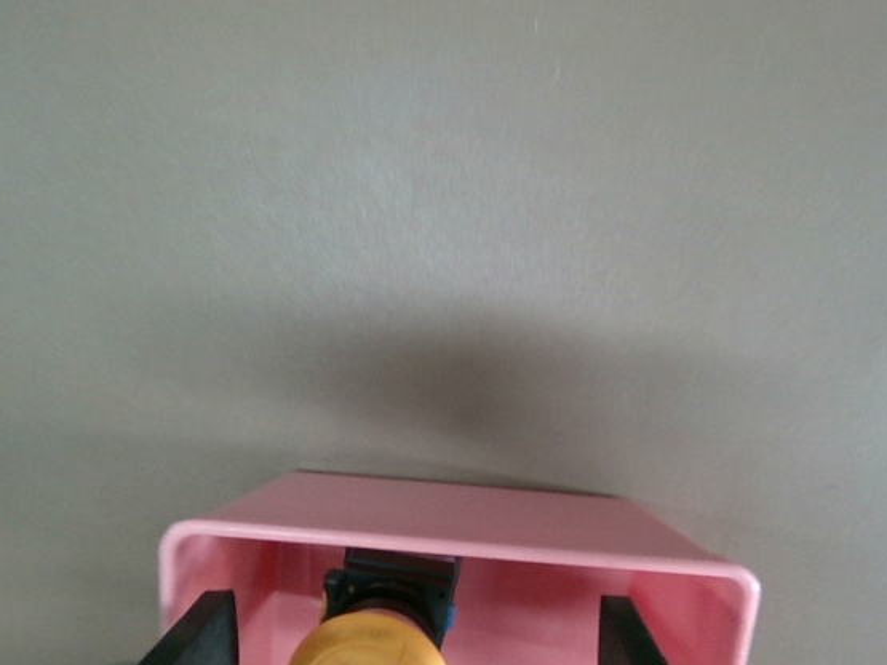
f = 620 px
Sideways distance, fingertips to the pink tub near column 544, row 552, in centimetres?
Approximately 3.1 centimetres right.
